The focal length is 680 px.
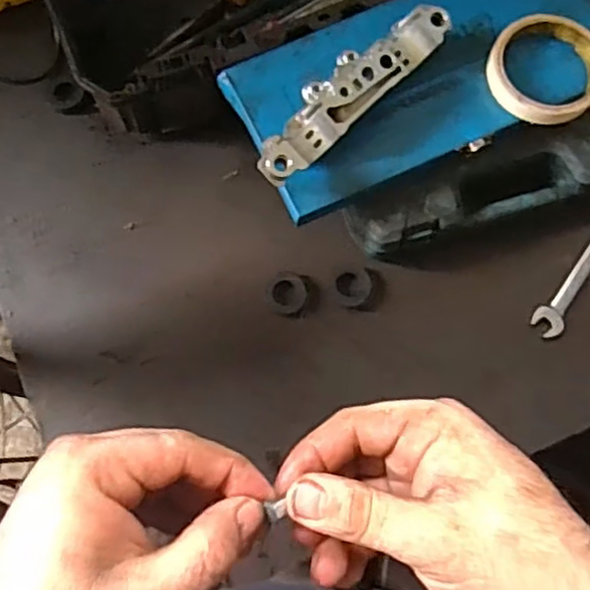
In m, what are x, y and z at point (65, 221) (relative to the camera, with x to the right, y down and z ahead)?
(-0.218, -0.070, 0.626)

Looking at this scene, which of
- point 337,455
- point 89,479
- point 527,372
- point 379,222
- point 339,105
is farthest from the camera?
point 527,372

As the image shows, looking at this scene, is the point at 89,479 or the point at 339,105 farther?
the point at 339,105

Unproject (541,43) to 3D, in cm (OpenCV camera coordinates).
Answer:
(20.8, -21.4, 56.9)

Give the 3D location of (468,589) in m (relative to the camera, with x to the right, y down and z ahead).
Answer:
(0.062, 0.104, 0.261)

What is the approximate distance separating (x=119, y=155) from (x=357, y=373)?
12.09 inches

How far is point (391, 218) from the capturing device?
56.2 centimetres

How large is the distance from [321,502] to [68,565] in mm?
97

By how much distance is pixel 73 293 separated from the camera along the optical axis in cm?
61.8

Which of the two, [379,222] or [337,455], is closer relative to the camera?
[337,455]

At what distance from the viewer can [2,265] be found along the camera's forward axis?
0.607m

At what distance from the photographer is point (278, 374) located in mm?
643

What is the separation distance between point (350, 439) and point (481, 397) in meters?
0.361

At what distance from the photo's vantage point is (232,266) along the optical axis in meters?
0.649

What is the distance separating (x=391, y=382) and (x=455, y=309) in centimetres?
9.0

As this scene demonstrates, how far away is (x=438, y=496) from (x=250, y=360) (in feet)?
1.233

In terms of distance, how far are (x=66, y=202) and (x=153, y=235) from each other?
89mm

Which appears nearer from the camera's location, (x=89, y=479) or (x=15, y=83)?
(x=89, y=479)

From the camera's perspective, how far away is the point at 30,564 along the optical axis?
24.8cm

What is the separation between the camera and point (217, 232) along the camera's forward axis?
647 mm

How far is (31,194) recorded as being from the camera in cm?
62.4

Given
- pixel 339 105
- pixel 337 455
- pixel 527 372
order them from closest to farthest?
pixel 337 455 < pixel 339 105 < pixel 527 372

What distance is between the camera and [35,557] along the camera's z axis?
24.8 centimetres
